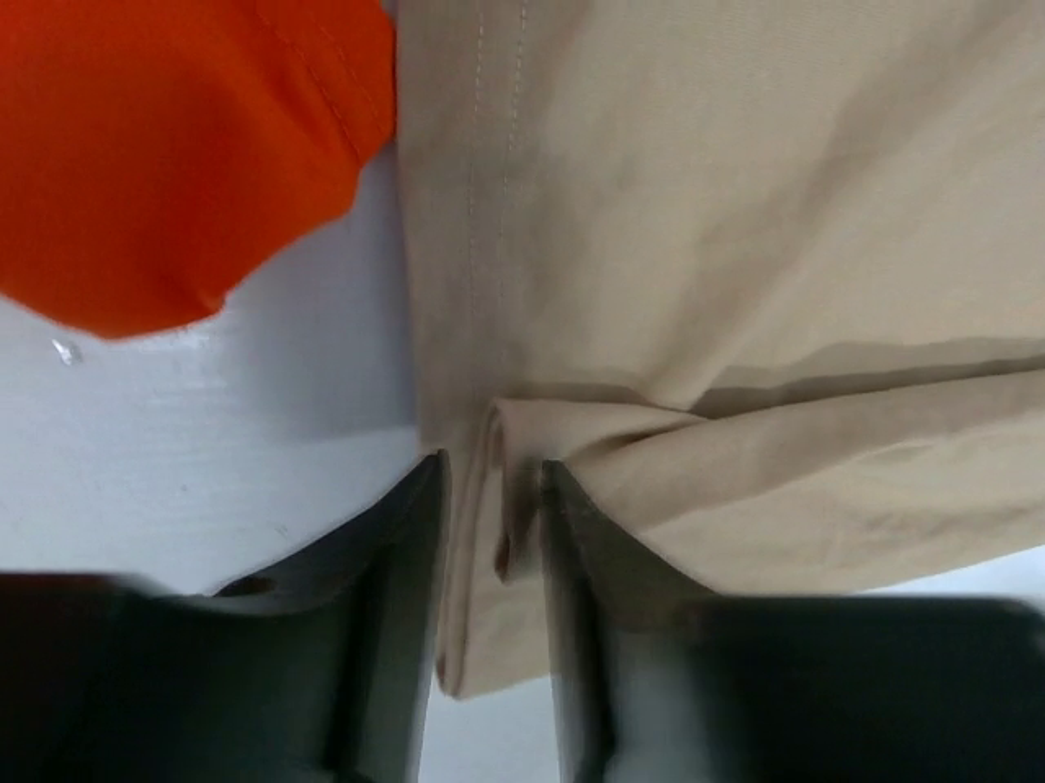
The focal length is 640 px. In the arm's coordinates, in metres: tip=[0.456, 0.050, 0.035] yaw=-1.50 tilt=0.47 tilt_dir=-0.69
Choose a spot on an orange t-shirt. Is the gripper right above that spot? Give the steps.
Orange t-shirt: at (183, 134)
Where the gripper would land: (477, 436)
Error right in the picture ~ -0.047 m
Error up in the picture ~ 0.076 m
Picture right, in the arm's axes = (cos(yaw), sin(yaw)) = (cos(-1.50), sin(-1.50)) = (0.071, -0.997)
Picture up, in the arm's axes = (-sin(yaw), cos(yaw)) = (0.997, 0.071)
Move = error right * picture right + error up * picture up = -0.047 * (0.071, -0.997) + 0.076 * (0.997, 0.071) = (0.072, 0.052) m
Goal = tip + move = (0.456, 0.050) + (0.072, 0.052) = (0.528, 0.102) m
Length of the move = sqrt(0.072**2 + 0.052**2) = 0.089 m
Lined up (within 0.02 m)? 0.089 >= 0.02, so no
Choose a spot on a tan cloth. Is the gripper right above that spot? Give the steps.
Tan cloth: at (727, 237)
Where the gripper would land: (477, 436)
Error right in the picture ~ 0.066 m
Error up in the picture ~ 0.043 m
Picture right, in the arm's axes = (cos(yaw), sin(yaw)) = (cos(-1.50), sin(-1.50)) = (0.071, -0.997)
Picture up, in the arm's axes = (-sin(yaw), cos(yaw)) = (0.997, 0.071)
Move = error right * picture right + error up * picture up = 0.066 * (0.071, -0.997) + 0.043 * (0.997, 0.071) = (0.048, -0.063) m
Goal = tip + move = (0.456, 0.050) + (0.048, -0.063) = (0.504, -0.013) m
Length of the move = sqrt(0.048**2 + (-0.063)**2) = 0.079 m
Lined up (within 0.02 m)? 0.079 >= 0.02, so no
